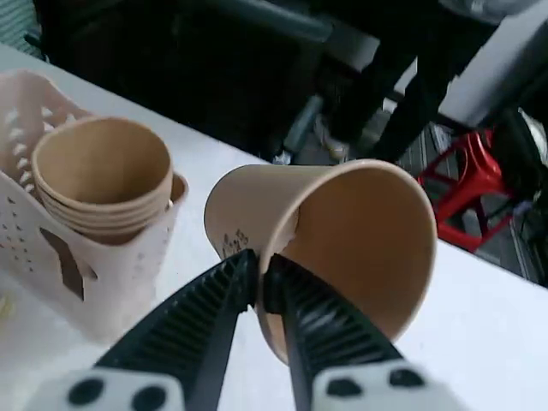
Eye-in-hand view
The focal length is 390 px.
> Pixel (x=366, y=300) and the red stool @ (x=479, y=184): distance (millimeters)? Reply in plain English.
About 1400 mm apart.
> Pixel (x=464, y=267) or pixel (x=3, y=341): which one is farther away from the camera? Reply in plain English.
Pixel (x=464, y=267), it's more distant.
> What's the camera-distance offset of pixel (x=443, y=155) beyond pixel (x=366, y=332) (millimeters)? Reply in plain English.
About 1544 mm.
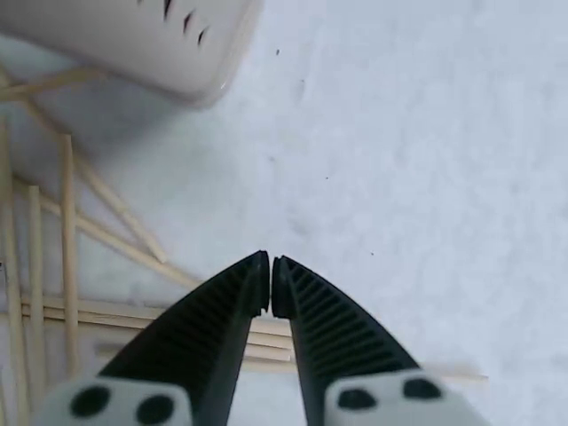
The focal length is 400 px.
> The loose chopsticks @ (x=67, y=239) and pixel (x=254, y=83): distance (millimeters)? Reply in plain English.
About 117 mm apart.
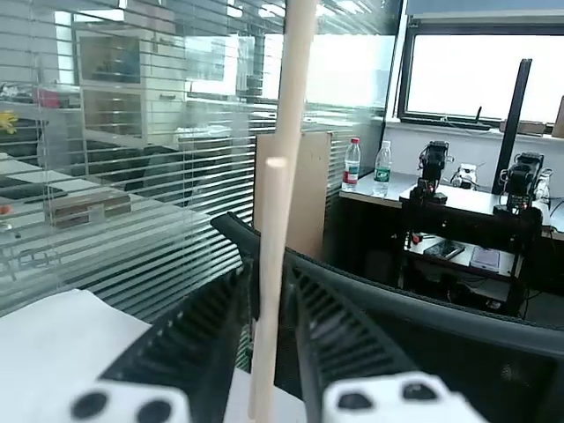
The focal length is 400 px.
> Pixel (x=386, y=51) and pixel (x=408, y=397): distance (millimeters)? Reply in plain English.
About 1807 mm apart.
